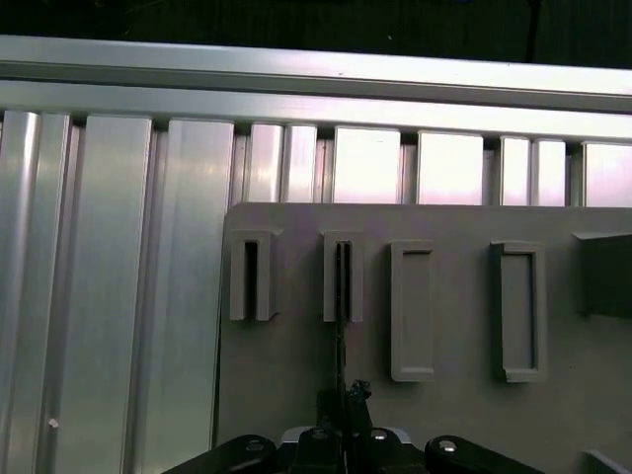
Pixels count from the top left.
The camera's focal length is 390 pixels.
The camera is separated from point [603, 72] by 18.6 centimeters.
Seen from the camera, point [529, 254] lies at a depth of 16.6 centimeters.
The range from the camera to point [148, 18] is 101.4 centimeters.
